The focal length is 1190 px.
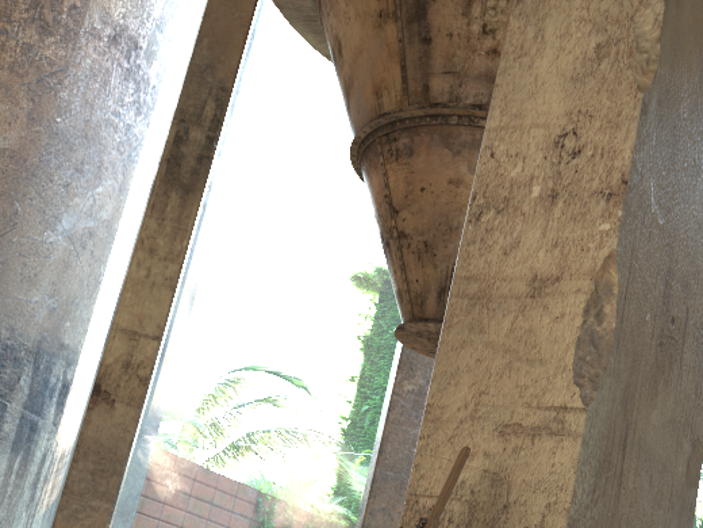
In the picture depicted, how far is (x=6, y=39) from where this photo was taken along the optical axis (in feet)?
32.9

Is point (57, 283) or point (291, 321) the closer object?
point (57, 283)

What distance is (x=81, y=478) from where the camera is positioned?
7.15 metres

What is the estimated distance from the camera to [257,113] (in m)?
26.7

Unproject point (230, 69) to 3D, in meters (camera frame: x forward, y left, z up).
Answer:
(8.16, 0.81, 1.29)

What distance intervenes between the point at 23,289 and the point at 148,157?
2296 mm

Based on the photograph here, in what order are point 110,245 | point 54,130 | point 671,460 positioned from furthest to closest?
point 110,245 → point 54,130 → point 671,460

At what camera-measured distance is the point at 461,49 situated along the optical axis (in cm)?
757

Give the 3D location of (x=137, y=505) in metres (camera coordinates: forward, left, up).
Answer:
(35.23, 6.41, -7.22)

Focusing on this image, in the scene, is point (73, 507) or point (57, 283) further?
point (57, 283)

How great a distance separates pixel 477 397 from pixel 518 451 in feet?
0.88

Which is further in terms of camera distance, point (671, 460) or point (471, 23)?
point (471, 23)

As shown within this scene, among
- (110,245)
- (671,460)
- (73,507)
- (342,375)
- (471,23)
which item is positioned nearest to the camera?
(671,460)

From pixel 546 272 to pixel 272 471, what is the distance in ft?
63.5

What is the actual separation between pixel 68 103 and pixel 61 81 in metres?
0.19

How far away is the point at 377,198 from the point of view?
8134mm

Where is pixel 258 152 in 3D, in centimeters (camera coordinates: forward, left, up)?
(2634, 202, 241)

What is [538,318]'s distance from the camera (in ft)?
13.3

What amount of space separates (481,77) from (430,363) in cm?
309

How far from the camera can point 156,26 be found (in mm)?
11495

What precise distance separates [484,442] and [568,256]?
0.70 metres

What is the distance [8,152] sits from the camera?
9.92 metres

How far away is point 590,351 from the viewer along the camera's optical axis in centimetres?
394
